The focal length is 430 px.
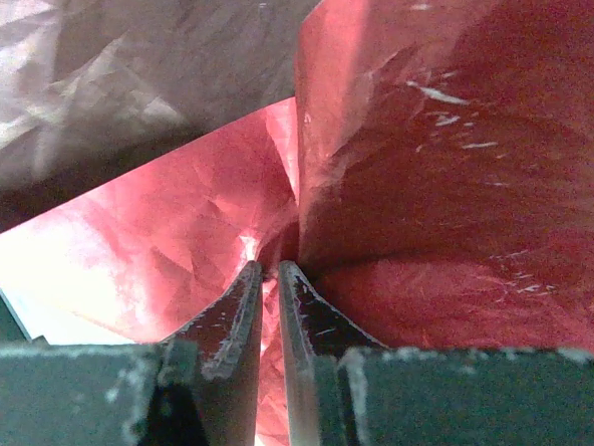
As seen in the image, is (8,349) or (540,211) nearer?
(8,349)

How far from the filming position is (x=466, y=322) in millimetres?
132

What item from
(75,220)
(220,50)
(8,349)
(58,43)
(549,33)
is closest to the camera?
(8,349)

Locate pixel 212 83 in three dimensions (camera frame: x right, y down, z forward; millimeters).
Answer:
(-33, -54, 164)

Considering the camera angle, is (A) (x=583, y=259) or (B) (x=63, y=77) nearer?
(A) (x=583, y=259)

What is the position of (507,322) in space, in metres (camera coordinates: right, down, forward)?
(0.062, 0.029, 0.131)

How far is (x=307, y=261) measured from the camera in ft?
0.480

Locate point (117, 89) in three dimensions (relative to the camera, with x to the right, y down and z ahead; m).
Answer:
(-0.082, -0.061, 0.191)

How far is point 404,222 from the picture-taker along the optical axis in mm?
137

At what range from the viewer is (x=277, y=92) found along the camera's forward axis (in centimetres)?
15.6

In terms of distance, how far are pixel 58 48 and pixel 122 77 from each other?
0.048 m

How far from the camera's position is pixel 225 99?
16.4 centimetres

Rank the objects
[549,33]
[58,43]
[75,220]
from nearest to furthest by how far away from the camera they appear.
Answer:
[549,33], [75,220], [58,43]

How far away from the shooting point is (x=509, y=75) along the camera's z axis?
4.57 inches

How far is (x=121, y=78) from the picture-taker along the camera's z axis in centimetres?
18.8

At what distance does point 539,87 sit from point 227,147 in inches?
3.86

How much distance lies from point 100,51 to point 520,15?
169 millimetres

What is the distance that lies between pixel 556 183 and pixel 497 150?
0.019 m

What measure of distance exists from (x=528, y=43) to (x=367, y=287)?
0.081m

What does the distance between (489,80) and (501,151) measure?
0.020 m

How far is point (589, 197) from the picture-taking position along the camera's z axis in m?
0.124

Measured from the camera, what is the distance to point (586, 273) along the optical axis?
0.426 feet

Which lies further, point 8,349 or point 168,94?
point 168,94
